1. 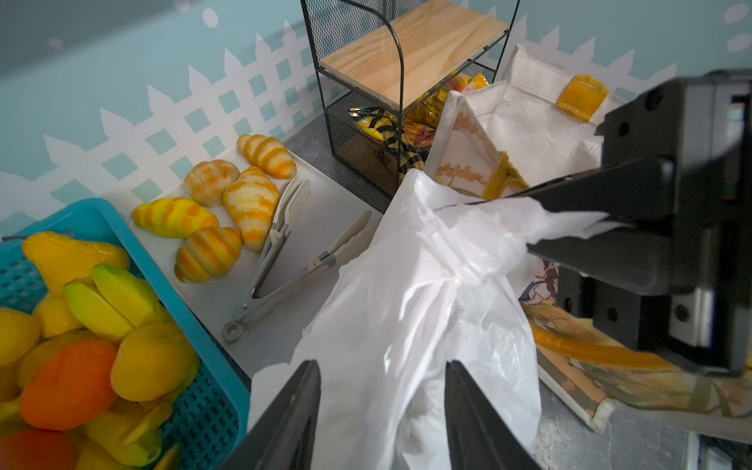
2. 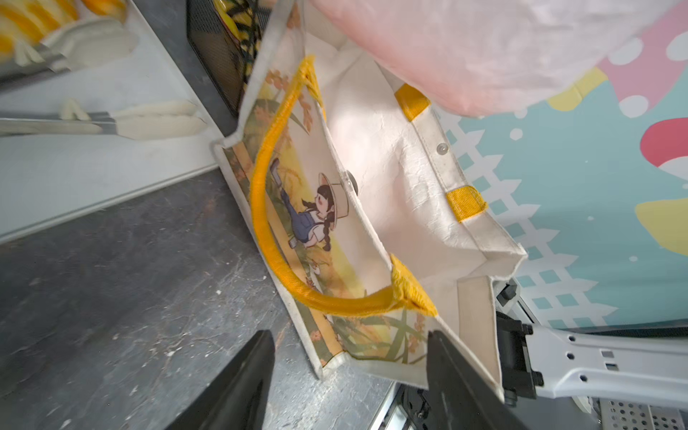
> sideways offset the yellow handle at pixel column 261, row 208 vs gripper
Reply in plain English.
The arm's lateral step to align the jaws with the yellow handle at pixel column 261, row 208 is 88 millimeters to the left.
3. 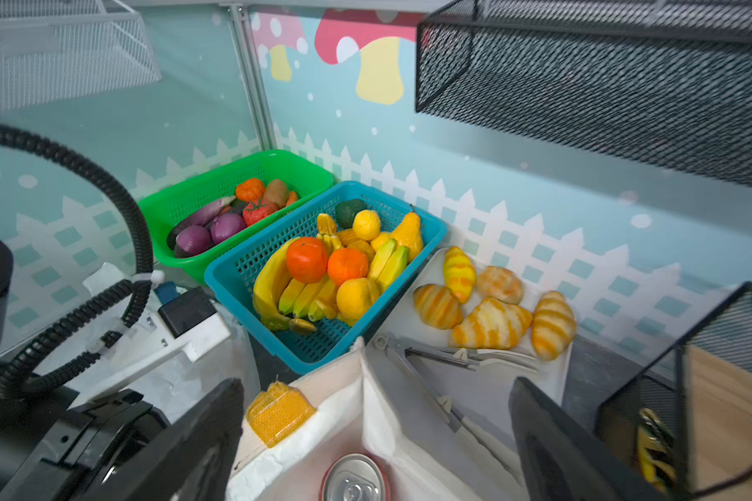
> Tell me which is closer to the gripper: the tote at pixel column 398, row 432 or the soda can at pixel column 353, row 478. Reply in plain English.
Between the tote at pixel column 398, row 432 and the soda can at pixel column 353, row 478, my fingertips are closest to the tote.
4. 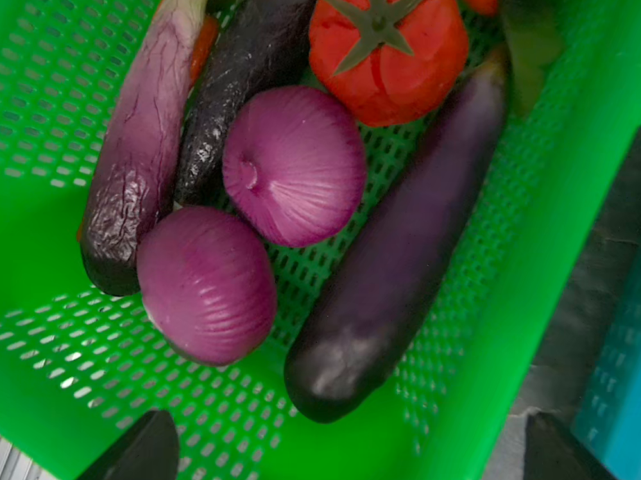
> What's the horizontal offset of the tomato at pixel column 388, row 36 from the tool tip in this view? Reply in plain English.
Taken left-right from the claw, the tomato at pixel column 388, row 36 is located 21 millimeters to the right.
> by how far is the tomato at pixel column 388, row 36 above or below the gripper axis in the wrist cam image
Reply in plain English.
According to the wrist camera, the tomato at pixel column 388, row 36 sits relative to the claw's center line at 61 millimeters up.
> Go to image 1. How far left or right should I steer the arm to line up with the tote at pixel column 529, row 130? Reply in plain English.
The arm's lateral step to align the jaws with the tote at pixel column 529, row 130 is 184 millimeters to the right.
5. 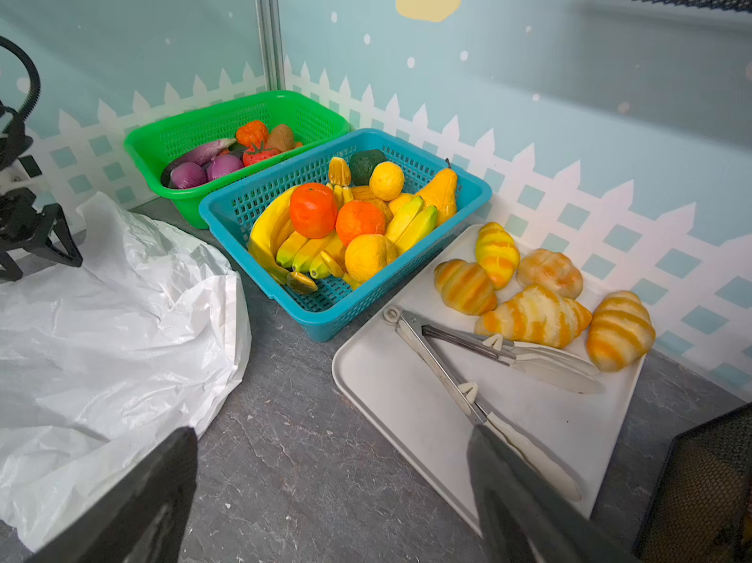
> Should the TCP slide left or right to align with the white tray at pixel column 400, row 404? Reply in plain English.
With respect to the fingers, the white tray at pixel column 400, row 404 is located on the right.
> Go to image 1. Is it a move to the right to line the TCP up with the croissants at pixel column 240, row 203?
No.
